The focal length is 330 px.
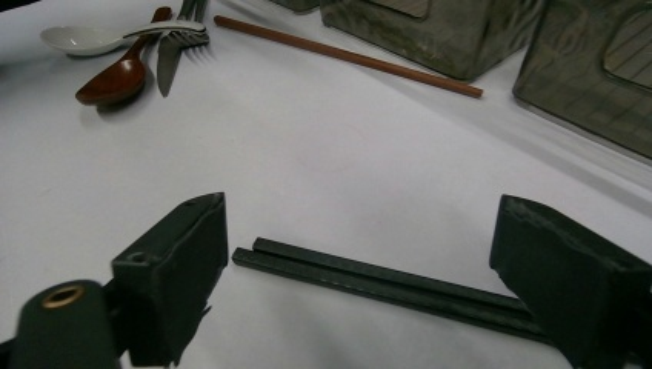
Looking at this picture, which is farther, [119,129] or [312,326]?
[119,129]

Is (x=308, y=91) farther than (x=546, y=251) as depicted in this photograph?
Yes

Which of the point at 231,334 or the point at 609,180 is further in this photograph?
the point at 609,180

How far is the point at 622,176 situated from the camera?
5.98 inches

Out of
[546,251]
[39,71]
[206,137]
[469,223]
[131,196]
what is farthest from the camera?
[39,71]

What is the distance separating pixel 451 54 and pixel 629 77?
8.7 cm

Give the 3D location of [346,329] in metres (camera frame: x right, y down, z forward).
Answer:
(0.008, 0.053, 0.122)

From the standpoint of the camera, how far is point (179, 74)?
26.1 cm

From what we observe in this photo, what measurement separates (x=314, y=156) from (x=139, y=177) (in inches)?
3.98

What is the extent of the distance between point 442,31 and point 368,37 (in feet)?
0.23

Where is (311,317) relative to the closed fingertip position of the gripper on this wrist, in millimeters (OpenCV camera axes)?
(-14, 42, 15)

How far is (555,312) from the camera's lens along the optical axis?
0.235ft

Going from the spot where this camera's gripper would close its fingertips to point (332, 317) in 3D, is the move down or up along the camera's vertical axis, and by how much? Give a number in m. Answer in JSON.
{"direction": "down", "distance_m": 0.042}

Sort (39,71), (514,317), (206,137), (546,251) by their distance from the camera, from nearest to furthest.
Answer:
1. (546,251)
2. (514,317)
3. (206,137)
4. (39,71)

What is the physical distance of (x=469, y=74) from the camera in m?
0.20

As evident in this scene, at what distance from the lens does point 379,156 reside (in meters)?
0.18

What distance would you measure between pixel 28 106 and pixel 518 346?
34.5 centimetres

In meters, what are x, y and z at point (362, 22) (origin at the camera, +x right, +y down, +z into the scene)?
(0.028, -0.122, 0.248)

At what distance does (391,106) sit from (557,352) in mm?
145

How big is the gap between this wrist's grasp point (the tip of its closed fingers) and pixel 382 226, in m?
0.04

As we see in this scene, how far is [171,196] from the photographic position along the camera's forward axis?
177 mm

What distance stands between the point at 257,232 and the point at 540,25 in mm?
169

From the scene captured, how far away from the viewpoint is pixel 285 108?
0.709ft

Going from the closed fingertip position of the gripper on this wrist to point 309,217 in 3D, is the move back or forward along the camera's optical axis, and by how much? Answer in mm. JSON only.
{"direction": "forward", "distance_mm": 45}

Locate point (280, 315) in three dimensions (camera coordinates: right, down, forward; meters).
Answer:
(-0.017, 0.050, 0.128)

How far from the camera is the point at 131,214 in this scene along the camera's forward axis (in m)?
0.17

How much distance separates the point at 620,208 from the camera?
141 millimetres
